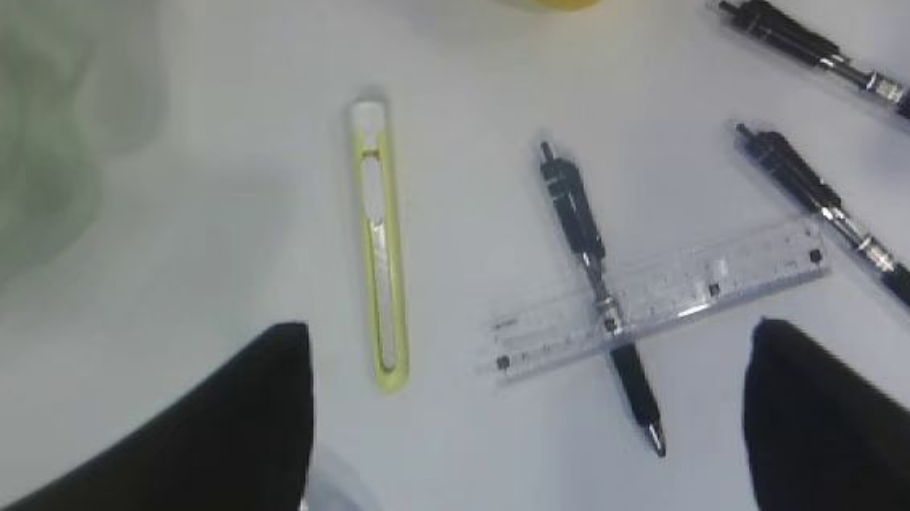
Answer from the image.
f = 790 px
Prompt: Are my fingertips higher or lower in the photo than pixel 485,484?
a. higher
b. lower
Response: a

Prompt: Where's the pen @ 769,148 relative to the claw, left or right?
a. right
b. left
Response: a

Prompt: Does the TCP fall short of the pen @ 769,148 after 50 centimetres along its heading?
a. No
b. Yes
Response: a

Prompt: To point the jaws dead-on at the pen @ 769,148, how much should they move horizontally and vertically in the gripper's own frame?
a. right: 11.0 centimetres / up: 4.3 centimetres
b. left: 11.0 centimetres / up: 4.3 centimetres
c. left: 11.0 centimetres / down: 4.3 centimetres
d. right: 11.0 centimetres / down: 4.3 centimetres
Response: d

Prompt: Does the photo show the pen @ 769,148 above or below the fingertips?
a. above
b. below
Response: a

